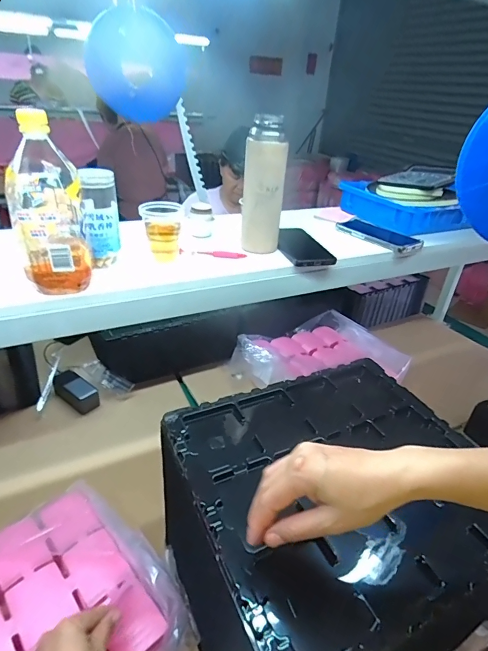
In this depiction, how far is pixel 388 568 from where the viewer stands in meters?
0.437

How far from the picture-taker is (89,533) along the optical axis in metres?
0.645

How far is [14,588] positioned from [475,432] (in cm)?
103.6

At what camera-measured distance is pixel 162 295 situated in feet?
1.972

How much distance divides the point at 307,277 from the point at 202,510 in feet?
1.334

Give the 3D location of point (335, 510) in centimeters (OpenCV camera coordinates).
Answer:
(7.5, 15.1, 31.8)

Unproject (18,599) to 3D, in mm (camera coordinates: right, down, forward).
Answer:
(-328, 399, 569)

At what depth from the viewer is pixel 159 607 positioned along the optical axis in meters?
0.566

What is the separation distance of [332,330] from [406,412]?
2.253 feet

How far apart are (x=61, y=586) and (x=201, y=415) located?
13.51 inches

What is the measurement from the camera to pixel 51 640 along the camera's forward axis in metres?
0.419

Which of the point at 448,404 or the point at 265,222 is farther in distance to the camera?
the point at 448,404

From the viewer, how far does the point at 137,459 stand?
0.859 metres

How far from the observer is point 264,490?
355mm

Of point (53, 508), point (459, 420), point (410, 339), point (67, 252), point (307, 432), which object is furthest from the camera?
point (410, 339)

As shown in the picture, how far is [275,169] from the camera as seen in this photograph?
0.624 meters

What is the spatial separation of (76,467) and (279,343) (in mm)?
629

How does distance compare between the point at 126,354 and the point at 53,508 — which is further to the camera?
the point at 126,354

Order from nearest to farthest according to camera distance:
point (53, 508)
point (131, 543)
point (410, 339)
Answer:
point (131, 543)
point (53, 508)
point (410, 339)

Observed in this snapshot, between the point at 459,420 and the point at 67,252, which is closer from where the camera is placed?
the point at 67,252

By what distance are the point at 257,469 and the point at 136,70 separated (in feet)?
2.956

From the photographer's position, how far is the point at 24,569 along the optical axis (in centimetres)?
60.2

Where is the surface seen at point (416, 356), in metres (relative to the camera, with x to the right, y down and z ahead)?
(0.641, 0.114, 1.458)
